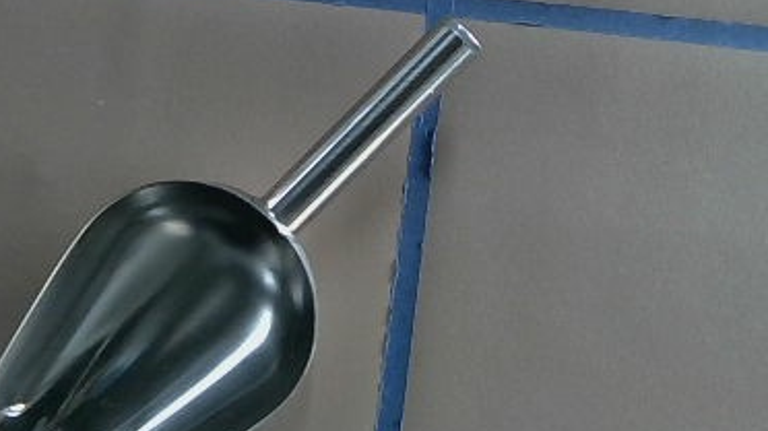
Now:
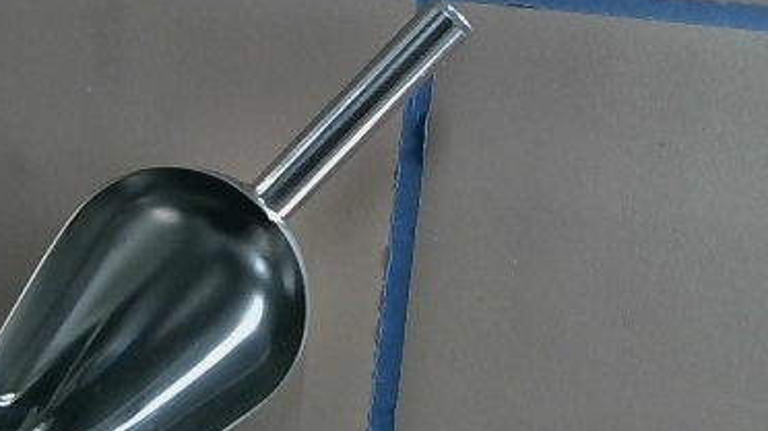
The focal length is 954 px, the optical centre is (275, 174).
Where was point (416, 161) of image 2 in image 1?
[423, 177]
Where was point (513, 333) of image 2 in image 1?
[518, 347]
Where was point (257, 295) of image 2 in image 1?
[265, 308]
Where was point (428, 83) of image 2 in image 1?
[437, 100]
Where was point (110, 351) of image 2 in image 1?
[119, 362]
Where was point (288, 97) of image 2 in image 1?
[297, 112]
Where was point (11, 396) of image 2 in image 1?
[21, 407]
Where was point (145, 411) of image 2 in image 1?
[153, 422]
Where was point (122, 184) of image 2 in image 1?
[134, 197]
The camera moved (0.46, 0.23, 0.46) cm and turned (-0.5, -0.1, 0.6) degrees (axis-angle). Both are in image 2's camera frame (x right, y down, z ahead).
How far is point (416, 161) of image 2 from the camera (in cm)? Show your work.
In image 1: (423, 177)
Lens distortion: small
With the camera's turn undone = (423, 177) rotated by (0.5, 0.1, -0.6) degrees = (425, 167)
Parallax in x = 425 − 416 = 9 px, too small to triangulate
Depth by eye ≈ 38.3 cm
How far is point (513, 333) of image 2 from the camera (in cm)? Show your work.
In image 1: (518, 347)
Lens distortion: small
With the camera's turn undone = (518, 347) rotated by (0.5, 0.1, -0.6) degrees = (521, 336)
Parallax in x = 521 − 513 = 8 px, too small to triangulate
Depth by eye ≈ 37.8 cm
